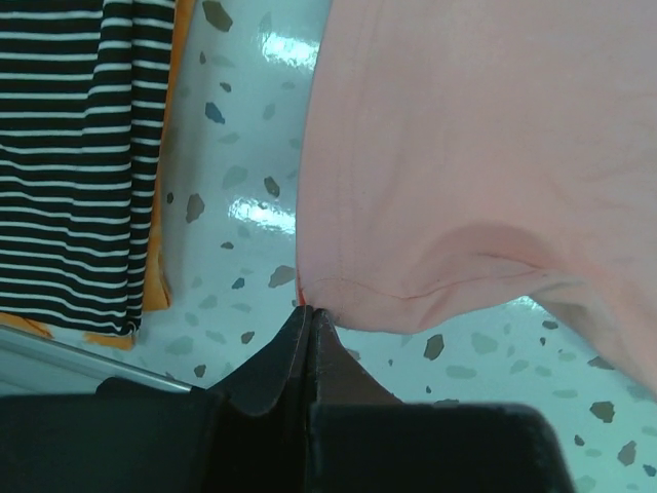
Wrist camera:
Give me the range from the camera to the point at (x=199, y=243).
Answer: 10.8 inches
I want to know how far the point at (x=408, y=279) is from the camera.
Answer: 8.9 inches
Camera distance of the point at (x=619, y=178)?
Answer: 9.0 inches
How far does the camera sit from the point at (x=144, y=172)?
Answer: 8.5 inches
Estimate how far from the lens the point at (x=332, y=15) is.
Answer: 7.6 inches
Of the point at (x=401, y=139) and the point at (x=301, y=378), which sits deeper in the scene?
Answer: the point at (x=401, y=139)
